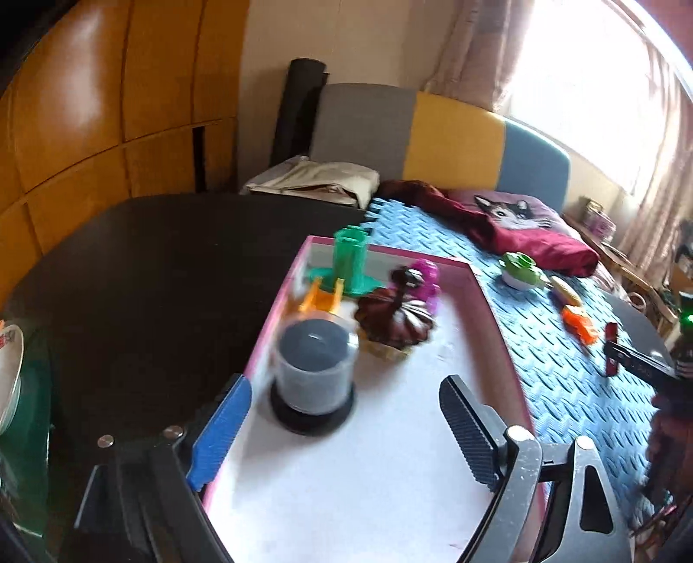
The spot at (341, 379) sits 13.2 cm from the camera.
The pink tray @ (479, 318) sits 24.1 cm from the camera.
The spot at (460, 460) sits 14.4 cm from the camera.
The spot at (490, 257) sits 38.3 cm from the camera.
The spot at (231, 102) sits 97.8 cm from the camera.
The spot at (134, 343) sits 20.9 cm from the camera.
